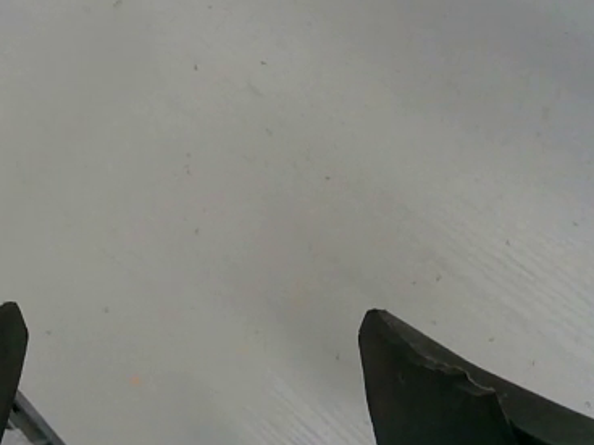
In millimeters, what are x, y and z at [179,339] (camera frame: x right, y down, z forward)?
(-60, 60, 318)

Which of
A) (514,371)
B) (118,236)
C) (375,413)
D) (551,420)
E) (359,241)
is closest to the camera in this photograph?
(551,420)

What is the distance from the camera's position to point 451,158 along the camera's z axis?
305 millimetres

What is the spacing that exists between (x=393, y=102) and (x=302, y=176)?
2.19 inches

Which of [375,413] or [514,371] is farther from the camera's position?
[514,371]

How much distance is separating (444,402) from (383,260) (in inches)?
7.93

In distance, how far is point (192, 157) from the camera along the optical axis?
0.333 m

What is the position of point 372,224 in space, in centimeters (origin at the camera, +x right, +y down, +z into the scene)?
(3.5, 0.1, 30.7)

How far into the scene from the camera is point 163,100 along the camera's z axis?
0.343m

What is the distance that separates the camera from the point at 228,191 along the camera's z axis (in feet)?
1.069

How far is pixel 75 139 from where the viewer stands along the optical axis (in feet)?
1.152

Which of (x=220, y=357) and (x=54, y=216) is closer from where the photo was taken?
(x=220, y=357)

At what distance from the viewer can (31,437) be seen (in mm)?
325

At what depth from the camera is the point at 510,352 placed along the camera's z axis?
285mm

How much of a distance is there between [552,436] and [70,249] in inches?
11.95

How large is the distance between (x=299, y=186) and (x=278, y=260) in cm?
3.8

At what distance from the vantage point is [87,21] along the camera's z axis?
0.363 metres

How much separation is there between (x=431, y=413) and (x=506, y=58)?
23.8cm

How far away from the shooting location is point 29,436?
32.5cm

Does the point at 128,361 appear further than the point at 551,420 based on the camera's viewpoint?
Yes

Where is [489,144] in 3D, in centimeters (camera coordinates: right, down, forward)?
(8.7, -3.5, 30.3)

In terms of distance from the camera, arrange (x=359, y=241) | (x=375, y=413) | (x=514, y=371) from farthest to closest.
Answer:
(x=359, y=241), (x=514, y=371), (x=375, y=413)

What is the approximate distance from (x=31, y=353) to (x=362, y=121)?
0.713 ft
